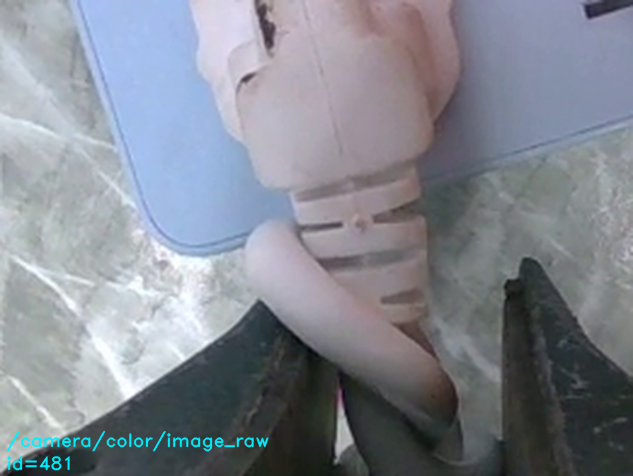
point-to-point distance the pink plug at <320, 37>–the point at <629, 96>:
64mm
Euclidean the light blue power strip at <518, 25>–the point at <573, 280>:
45mm
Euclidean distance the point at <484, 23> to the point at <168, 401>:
85mm
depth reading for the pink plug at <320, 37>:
116mm
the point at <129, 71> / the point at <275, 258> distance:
58mm
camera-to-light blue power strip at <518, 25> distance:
155mm
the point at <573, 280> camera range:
174mm
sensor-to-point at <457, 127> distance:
163mm
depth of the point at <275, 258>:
116mm
